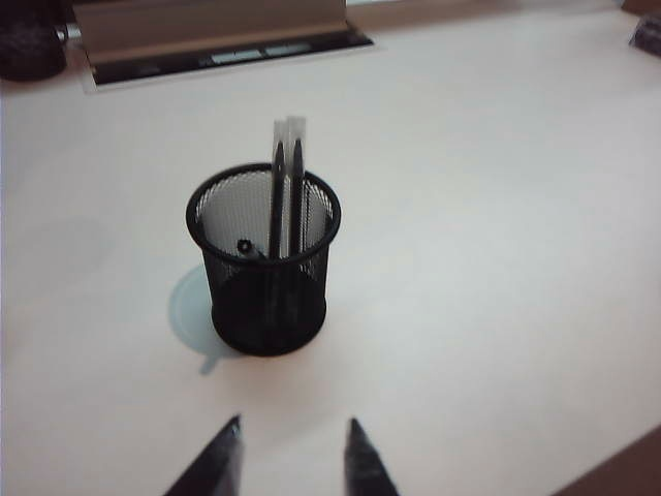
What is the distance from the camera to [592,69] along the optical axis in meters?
0.68

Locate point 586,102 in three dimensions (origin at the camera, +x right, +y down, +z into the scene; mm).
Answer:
(316, -188, 605)

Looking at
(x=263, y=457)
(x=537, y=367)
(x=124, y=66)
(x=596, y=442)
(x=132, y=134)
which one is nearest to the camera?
(x=263, y=457)

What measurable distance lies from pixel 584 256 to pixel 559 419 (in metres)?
0.16

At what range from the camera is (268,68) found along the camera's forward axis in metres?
0.61

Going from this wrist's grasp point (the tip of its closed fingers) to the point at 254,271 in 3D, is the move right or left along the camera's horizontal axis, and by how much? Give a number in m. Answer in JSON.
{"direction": "left", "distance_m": 0.037}

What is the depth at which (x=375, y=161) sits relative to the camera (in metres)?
0.48

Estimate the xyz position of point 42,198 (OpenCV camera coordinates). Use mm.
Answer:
(-258, -44, 411)

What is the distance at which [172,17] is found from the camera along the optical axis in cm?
61.5

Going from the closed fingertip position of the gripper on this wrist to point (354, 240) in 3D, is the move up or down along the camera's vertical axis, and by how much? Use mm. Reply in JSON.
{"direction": "up", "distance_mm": 46}

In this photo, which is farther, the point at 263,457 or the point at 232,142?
the point at 232,142

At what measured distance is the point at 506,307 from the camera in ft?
1.20

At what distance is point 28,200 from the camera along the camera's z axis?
407 millimetres

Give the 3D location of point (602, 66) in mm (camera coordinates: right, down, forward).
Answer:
(383, -266, 685)

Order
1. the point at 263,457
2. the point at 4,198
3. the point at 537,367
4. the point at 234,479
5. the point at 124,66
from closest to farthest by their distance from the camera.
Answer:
the point at 234,479
the point at 263,457
the point at 537,367
the point at 4,198
the point at 124,66

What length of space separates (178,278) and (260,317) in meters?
0.10

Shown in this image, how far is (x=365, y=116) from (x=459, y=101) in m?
0.13

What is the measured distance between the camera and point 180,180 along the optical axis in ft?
1.45

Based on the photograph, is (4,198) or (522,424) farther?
(4,198)

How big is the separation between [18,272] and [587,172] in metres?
0.53

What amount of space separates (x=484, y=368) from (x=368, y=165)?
0.783 ft

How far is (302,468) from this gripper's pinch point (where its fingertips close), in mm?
199

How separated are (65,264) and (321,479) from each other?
0.25 metres

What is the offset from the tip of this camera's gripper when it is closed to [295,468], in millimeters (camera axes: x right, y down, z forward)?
(-16, 89, 177)

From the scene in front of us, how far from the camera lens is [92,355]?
312 mm

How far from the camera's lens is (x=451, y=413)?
302 millimetres

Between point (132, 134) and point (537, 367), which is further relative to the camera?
point (132, 134)
